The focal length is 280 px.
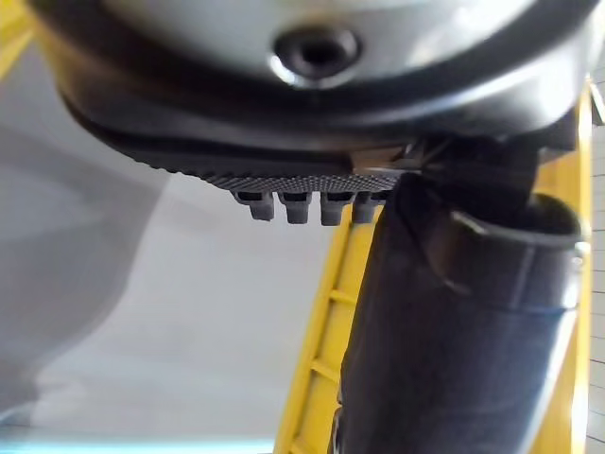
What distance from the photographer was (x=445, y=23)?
0.040 meters

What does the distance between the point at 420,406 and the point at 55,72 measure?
0.088 metres

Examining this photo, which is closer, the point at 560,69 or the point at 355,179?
the point at 560,69

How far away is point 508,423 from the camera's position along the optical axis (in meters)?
0.053

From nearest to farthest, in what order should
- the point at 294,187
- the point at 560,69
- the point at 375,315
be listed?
the point at 560,69, the point at 375,315, the point at 294,187

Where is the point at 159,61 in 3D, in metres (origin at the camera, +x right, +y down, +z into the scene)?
(-0.024, -0.028, 0.044)

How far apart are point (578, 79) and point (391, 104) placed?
0.031 metres

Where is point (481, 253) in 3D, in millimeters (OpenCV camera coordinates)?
(29, 2, 49)

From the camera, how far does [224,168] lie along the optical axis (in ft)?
0.210

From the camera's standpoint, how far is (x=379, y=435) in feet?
0.205

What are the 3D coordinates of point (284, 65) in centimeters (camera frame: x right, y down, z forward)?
(-0.5, -2.9, 4.6)

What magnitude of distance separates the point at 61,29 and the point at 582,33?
0.251ft

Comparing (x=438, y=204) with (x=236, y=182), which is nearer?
(x=438, y=204)

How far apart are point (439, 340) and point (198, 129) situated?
2.31 inches

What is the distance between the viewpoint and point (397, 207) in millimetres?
61

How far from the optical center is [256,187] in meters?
0.088

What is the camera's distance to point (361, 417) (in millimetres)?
67

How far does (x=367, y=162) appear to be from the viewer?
0.201ft

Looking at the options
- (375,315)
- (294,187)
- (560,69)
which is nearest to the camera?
(560,69)

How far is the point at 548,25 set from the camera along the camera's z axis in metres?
0.039

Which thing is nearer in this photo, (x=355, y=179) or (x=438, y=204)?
(x=438, y=204)

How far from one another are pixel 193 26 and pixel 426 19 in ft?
0.110
